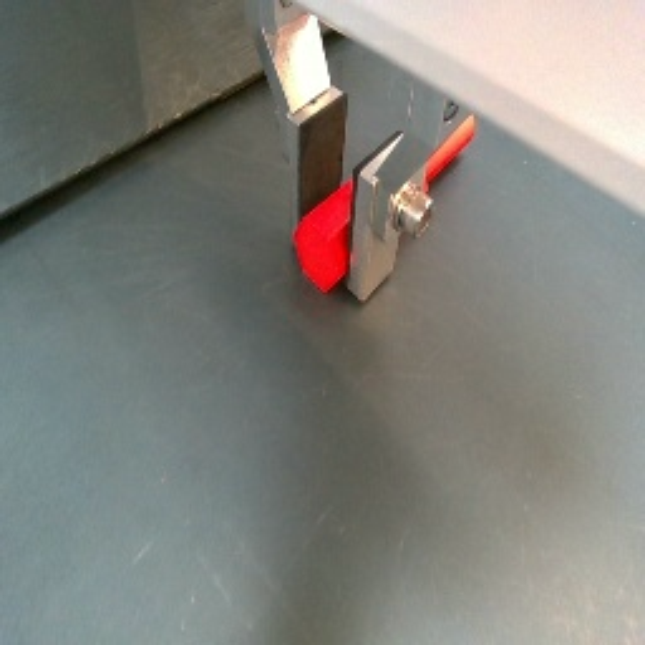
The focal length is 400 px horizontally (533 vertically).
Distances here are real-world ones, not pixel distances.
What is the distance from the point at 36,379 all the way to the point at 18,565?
4.3cm

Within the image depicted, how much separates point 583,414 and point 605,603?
0.043m

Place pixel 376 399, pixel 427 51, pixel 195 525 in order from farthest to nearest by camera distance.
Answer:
pixel 376 399, pixel 195 525, pixel 427 51

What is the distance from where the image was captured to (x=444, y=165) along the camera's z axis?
17.4 cm

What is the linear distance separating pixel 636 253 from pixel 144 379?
0.640 feet

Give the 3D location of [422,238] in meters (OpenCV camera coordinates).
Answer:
(0.044, -0.027, 0.161)

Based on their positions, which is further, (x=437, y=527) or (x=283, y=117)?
(x=283, y=117)

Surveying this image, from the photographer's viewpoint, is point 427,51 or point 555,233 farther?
point 555,233

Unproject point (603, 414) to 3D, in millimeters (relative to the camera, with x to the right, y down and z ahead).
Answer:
(92, 21, 125)

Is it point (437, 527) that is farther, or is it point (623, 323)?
point (623, 323)

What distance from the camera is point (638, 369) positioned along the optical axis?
0.135m

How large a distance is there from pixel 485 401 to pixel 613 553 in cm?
4.3

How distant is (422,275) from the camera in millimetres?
151

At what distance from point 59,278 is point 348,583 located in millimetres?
127

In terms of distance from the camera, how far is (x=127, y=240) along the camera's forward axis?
0.153m

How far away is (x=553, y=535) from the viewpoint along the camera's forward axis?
0.106 m

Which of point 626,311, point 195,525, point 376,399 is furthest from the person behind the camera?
point 626,311

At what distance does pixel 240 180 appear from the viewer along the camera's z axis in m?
0.174

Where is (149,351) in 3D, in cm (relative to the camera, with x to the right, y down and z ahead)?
(-5.4, 0.6, 12.9)

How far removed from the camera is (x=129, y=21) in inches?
6.73

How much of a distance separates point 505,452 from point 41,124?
0.620 feet

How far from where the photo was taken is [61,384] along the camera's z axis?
0.400 feet

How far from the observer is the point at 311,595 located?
0.317 feet
